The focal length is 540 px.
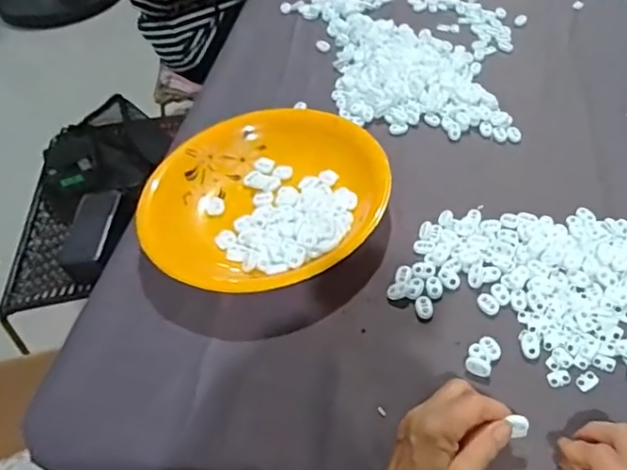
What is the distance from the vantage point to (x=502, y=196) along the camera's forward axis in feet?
1.820

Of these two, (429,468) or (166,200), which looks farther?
(166,200)

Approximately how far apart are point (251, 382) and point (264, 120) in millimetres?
303

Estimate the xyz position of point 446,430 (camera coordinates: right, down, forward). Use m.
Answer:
(0.088, 0.131, 0.350)

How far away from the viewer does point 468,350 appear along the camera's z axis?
1.458ft

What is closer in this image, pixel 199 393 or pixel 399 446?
pixel 399 446

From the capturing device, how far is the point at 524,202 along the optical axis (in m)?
0.541

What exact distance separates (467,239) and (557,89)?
267 millimetres

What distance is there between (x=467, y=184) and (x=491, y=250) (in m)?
0.104

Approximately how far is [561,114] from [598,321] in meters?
0.280

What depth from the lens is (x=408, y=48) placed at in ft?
2.414

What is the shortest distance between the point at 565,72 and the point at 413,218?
309 millimetres

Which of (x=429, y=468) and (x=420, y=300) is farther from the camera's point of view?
(x=420, y=300)

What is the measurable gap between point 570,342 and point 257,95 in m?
0.520

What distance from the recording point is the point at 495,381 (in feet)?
1.407

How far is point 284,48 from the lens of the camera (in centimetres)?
81.4

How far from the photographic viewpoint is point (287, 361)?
1.603 feet

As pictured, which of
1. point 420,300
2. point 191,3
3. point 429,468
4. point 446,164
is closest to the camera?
point 429,468

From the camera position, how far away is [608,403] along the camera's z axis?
0.391 meters

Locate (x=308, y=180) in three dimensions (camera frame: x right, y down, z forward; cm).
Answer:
(-0.1, -5.9, 61.6)

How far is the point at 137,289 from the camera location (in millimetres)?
562

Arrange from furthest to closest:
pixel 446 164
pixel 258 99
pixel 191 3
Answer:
pixel 191 3 → pixel 258 99 → pixel 446 164

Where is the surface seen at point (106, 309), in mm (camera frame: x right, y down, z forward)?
(-182, 69, 553)
